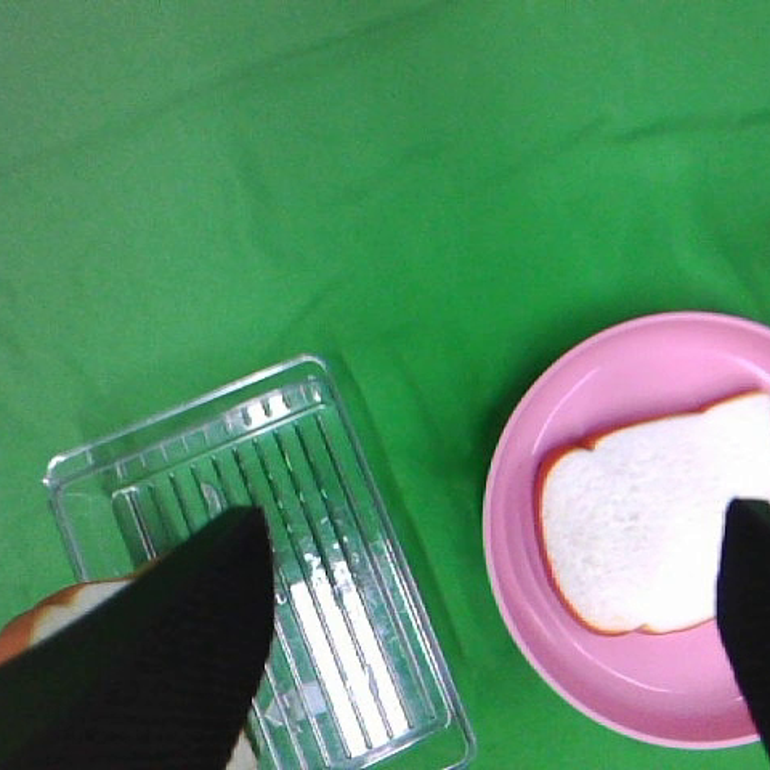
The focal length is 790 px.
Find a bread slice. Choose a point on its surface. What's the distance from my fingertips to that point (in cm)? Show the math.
Where the fingertips would meet: pixel (492, 558), depth ≈ 12.1 cm
Bread slice: pixel (632, 498), depth ≈ 40.5 cm
Ahead = object depth - fingertip depth = 40.5 - 12.1 = 28.4 cm
Right of the fingertips ≈ 7.2 cm
Down from the fingertips ≈ 4.4 cm
Distance = √(ahead² + right² + down²) = √(28.4² + 7.2² + 4.4²) = 29.6 cm
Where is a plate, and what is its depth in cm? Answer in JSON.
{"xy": [664, 688], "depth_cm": 40.1}
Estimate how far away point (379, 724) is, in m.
0.40
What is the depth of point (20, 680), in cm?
7.3
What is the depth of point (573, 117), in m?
0.46
